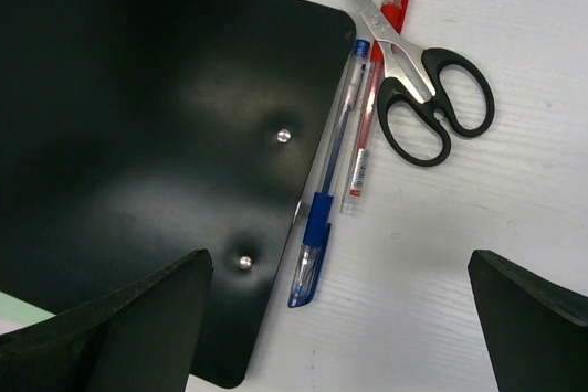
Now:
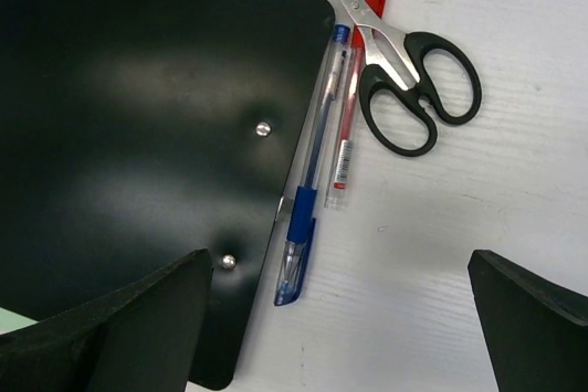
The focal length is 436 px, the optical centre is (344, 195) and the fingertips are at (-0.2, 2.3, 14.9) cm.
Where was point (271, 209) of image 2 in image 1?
[288, 213]
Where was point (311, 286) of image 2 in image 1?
[324, 290]
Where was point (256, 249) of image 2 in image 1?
[273, 251]
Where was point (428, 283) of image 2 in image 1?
[438, 290]
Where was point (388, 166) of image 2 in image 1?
[403, 175]
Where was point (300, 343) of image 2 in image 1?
[311, 346]
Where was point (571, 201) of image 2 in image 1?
[580, 214]
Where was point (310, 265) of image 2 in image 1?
[324, 269]
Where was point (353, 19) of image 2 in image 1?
[373, 34]
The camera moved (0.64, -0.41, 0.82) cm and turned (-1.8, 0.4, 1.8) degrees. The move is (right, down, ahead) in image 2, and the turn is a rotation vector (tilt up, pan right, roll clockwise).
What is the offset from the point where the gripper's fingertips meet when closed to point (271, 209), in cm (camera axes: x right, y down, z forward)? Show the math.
In image 1: (288, 213)
Lens distortion: small
With the camera's turn undone = (288, 213) rotated by (1.8, -0.4, -1.8) degrees = (285, 201)
Parallax in x = 285 - 271 = 14 px
Pixels from centre = 285 - 344 = -59 px
Depth = (focal length * move right - pixels from centre * move ahead) / parallax = (436 * 0.64 - (-59) * 0.82) / 14 = (279.04 - (-48.38)) / 14 = 327.42 / 14 = 23.4 cm
Right of the camera = (x - centre x) * depth / focal length = (271 - 344) * 23.4 / 436 = -3.9 cm
Down from the camera = (y - centre y) * depth / focal length = (209 - 195) * 23.4 / 436 = 0.8 cm
Offset = (right, down, depth) - fingertips = (-3.9, 0.8, 23.4) - (-0.2, 2.3, 14.9) = (-3.7, -1.5, 8.5) cm
Would closing now pinch that exact spot? no
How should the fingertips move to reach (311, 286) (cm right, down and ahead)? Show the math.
In image 1: (324, 290)
Lens distortion: small
With the camera's turn undone = (324, 290) rotated by (1.8, -0.4, -1.8) degrees = (324, 276)
Parallax in x = 324 - 311 = 13 px
Pixels from centre = 324 - 344 = -20 px
Depth = (focal length * move right - pixels from centre * move ahead) / parallax = (436 * 0.64 - (-20) * 0.82) / 13 = (279.04 - (-16.4)) / 13 = 295.44 / 13 = 22.7 cm
Right of the camera = (x - centre x) * depth / focal length = (311 - 344) * 22.7 / 436 = -1.7 cm
Down from the camera = (y - centre y) * depth / focal length = (286 - 195) * 22.7 / 436 = 4.7 cm
Offset = (right, down, depth) - fingertips = (-1.7, 4.7, 22.7) - (-0.2, 2.3, 14.9) = (-1.5, 2.4, 7.8) cm
Would closing now pinch that exact spot? no
